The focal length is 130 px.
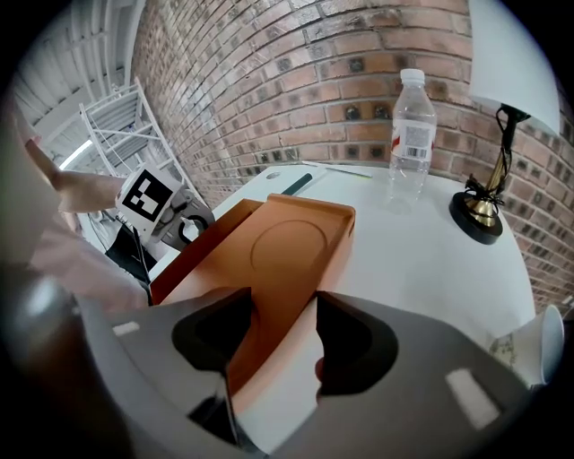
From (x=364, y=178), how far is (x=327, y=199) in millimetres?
130

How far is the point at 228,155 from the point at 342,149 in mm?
621

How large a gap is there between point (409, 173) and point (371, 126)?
187 mm

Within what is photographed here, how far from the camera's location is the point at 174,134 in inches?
32.47

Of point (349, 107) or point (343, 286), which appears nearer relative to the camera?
point (343, 286)

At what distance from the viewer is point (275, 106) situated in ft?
1.230

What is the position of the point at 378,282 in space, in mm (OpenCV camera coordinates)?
(126, 78, 160)

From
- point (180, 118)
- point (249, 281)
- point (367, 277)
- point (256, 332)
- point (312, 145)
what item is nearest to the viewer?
point (256, 332)

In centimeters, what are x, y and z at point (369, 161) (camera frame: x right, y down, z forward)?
(25.6, -20.2, 35.7)

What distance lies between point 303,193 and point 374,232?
205mm

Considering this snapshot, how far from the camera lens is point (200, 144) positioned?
750 mm

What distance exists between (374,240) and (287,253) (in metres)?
0.169

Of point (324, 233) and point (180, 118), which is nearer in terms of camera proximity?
point (324, 233)

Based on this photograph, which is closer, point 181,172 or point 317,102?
point 317,102

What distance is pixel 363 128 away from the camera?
30.1 centimetres

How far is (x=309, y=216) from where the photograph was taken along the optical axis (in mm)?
138

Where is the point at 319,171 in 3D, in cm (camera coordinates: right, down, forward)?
(10.6, -18.0, 41.6)

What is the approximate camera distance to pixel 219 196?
1162 millimetres

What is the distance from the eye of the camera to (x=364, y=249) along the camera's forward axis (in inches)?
7.84

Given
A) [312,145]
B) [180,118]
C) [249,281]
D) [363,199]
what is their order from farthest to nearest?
[180,118] > [312,145] > [363,199] > [249,281]

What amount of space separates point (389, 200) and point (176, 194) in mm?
391

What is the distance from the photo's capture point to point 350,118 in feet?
0.988

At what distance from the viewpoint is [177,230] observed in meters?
0.180
